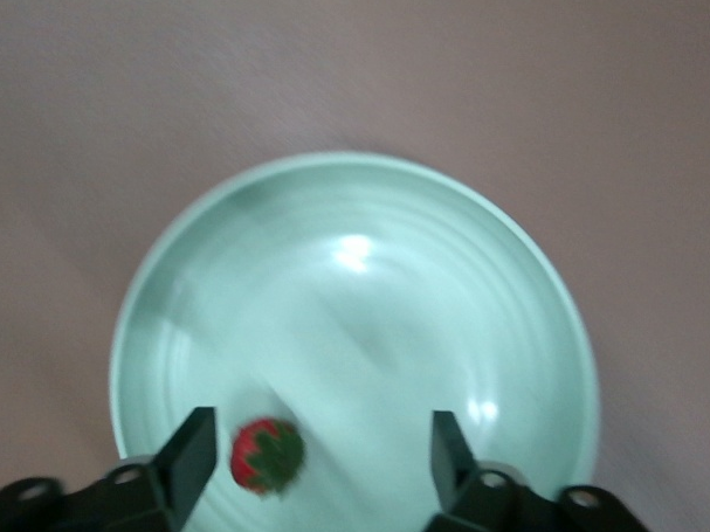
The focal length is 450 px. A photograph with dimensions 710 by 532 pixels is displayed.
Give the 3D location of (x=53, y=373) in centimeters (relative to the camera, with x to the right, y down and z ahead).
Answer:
(-15.3, 5.4, 22.6)

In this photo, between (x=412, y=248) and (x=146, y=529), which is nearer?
(x=146, y=529)

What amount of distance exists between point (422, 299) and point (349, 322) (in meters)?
0.034

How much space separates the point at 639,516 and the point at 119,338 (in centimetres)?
23.9

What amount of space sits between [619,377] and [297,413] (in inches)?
5.64

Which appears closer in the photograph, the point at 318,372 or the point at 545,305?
the point at 545,305

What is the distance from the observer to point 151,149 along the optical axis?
218 millimetres

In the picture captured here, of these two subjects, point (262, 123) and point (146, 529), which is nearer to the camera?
point (146, 529)

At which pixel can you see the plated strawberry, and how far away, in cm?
(268, 457), 18.7 cm

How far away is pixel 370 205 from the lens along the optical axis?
195 millimetres

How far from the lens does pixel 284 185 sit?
19.1 centimetres

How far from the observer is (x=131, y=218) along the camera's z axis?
8.65 inches

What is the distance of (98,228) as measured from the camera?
0.222 m

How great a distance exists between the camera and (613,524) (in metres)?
0.093

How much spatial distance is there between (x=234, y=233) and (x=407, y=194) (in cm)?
7.7

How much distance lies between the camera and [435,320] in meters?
0.200

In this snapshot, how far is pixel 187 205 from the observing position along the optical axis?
21.6cm

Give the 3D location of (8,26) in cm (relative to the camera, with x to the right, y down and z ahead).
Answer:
(-17.3, -12.0, 22.6)
